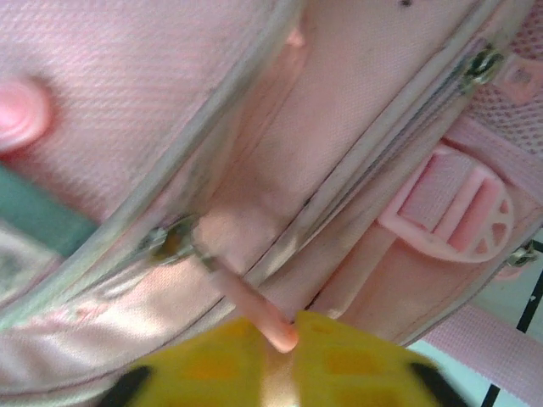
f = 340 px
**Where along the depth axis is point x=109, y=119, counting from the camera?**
8.5 cm

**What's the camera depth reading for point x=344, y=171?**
10.3 cm

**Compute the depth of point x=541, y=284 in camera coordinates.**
14.5 cm

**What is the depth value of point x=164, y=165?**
8.7 cm

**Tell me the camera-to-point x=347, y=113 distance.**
10.2 cm

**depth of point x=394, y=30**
9.7 cm

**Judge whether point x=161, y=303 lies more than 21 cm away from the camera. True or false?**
False

